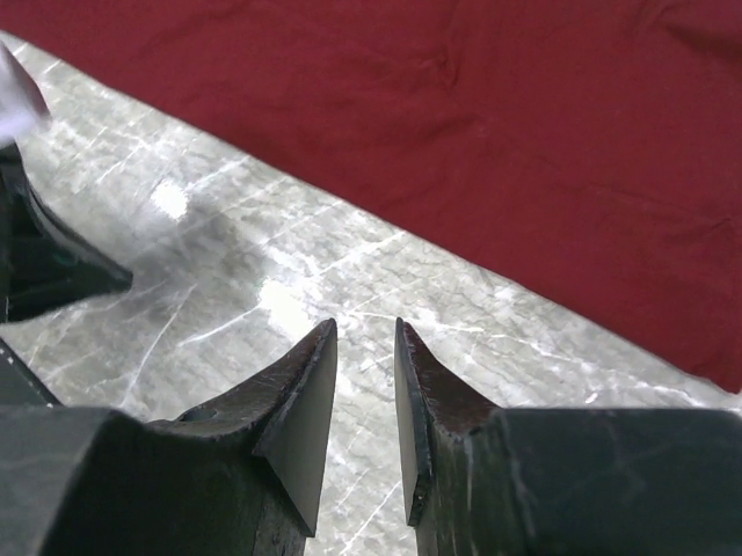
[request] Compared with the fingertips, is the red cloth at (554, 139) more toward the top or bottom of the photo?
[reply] The red cloth at (554, 139) is closer to the top edge than the fingertips.
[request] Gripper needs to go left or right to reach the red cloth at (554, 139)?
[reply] It's right for the red cloth.
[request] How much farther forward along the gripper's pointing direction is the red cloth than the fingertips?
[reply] Still 18.3 centimetres.
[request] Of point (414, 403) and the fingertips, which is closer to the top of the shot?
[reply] The fingertips are closer to the top edge than point (414, 403).
